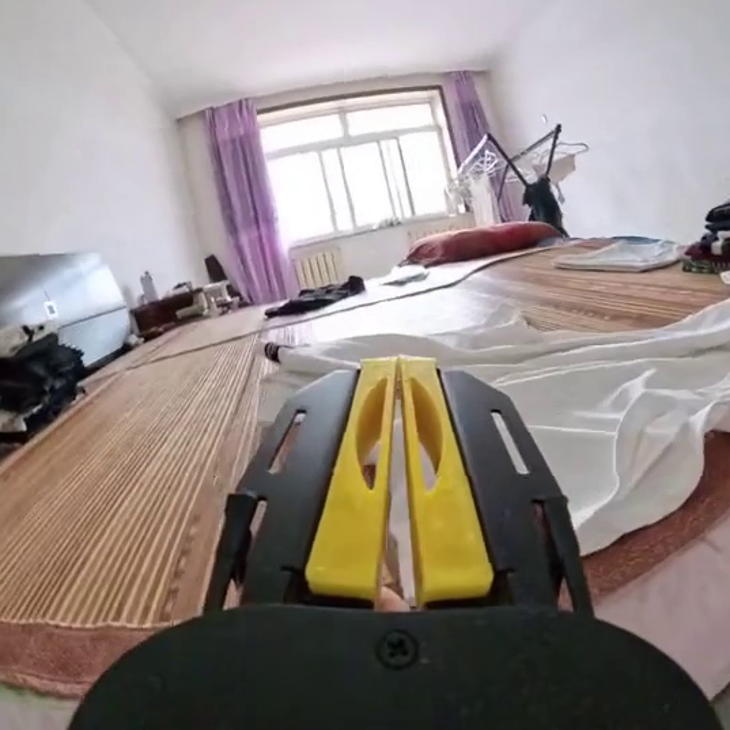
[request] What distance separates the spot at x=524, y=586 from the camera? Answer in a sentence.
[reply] From where the picture was taken, the spot at x=524, y=586 is about 0.06 metres away.
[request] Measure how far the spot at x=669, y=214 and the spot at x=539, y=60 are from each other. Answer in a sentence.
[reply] The straight-line distance between the spot at x=669, y=214 and the spot at x=539, y=60 is 2.23 metres.
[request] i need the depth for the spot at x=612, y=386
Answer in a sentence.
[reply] The range from the camera to the spot at x=612, y=386 is 0.41 metres.
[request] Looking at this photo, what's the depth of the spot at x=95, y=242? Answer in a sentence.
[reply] The range from the camera to the spot at x=95, y=242 is 2.11 metres.
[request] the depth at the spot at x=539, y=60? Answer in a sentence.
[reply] The distance between the lens and the spot at x=539, y=60 is 3.02 metres.
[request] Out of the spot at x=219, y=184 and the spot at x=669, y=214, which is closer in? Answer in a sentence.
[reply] Looking at the spot at x=219, y=184 and the spot at x=669, y=214, the camera sits closer to the spot at x=669, y=214.
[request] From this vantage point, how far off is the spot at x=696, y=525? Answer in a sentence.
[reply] Looking through the camera, the spot at x=696, y=525 is about 0.20 metres away.
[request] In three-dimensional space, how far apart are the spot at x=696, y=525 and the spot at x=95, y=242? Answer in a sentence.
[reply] The real-world distance between the spot at x=696, y=525 and the spot at x=95, y=242 is approximately 2.93 metres.
